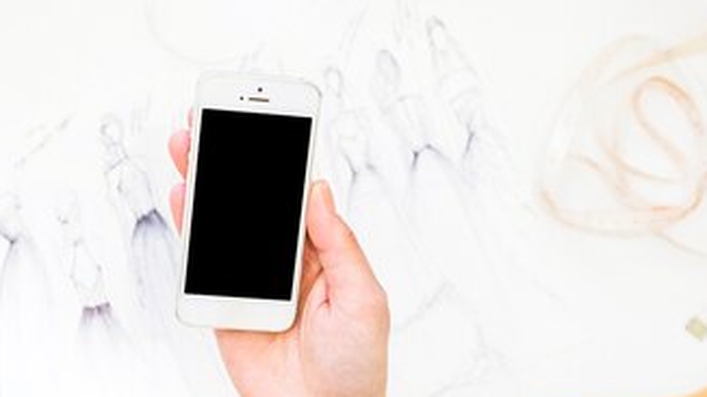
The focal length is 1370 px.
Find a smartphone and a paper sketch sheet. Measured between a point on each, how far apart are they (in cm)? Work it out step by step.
Smartphone: at (248, 202), depth: about 67.8 cm
Paper sketch sheet: at (118, 276), depth: about 73.5 cm
Difference in the image plane: about 8.1 cm
Depth difference = 73.5 - 67.8 = 5.7 cm
Straight-line distance = sqrt(difference in the image plane^2 + depth difference^2) = sqrt(8.1^2 + 5.7^2) = 9.9 cm
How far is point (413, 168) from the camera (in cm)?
74.3
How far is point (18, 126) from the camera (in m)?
0.741
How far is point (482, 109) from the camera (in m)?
0.748
